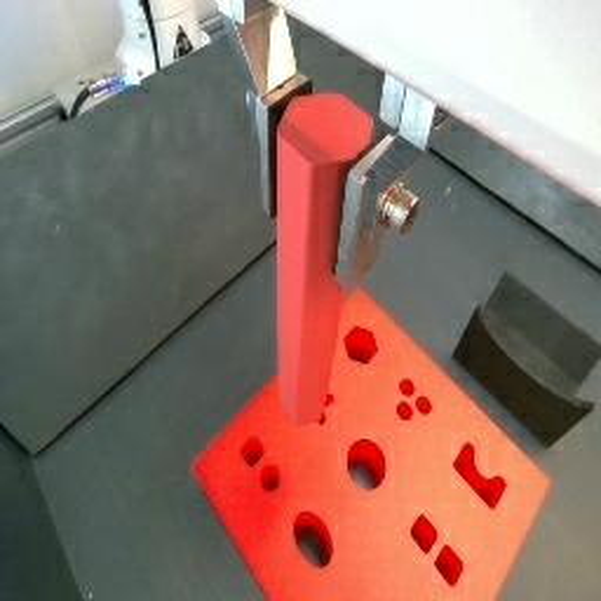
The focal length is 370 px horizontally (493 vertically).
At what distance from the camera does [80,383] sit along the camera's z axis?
399 millimetres

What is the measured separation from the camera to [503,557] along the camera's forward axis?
11.66 inches

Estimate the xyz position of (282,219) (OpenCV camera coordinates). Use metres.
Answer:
(-0.004, -0.025, 0.146)

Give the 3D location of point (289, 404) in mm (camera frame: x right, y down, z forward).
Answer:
(-2, 48, 230)

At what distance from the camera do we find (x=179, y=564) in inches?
13.32

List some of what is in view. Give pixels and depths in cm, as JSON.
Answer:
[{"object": "wide red block", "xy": [468, 529], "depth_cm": 30.6}]

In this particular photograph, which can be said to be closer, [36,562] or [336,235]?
[336,235]

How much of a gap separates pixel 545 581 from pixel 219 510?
29.8 centimetres

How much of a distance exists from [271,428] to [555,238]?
460mm

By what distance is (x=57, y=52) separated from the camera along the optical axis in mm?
713

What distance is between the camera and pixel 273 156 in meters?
0.14

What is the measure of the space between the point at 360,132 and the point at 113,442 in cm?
37.7

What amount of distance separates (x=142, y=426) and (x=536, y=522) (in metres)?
0.41

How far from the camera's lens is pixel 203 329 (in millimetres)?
457

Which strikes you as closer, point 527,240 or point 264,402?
point 264,402

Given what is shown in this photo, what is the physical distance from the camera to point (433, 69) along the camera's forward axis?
0.07 meters

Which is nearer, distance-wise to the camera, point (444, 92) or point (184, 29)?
point (444, 92)

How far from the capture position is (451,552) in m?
0.30
